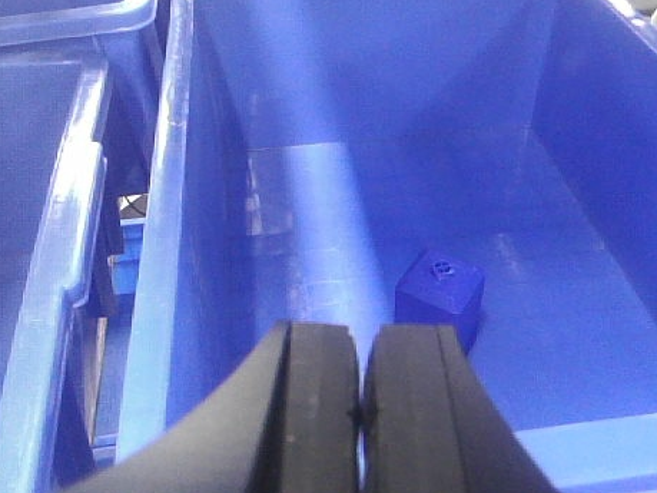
(1) does the surface at (351, 437) sit closer to the lens than the surface at (640, 477) does
Solution: yes
(2) Depth to the surface at (568, 46), please. Roughly is fine.
Solution: 60 centimeters
(3) How far is the surface at (156, 171) from me, looking through this camera? Roughly is fine.
Solution: 39 centimeters
(4) camera to the surface at (148, 91) distance pls
Roughly is fine.
Solution: 53 centimeters
(5) Which of these is closer to the viewer: the surface at (395, 70) or the surface at (621, 116)?
Solution: the surface at (621, 116)
(6) how far away is the surface at (568, 46) from the surface at (148, 91)
Roughly is fine.
Solution: 35 centimeters
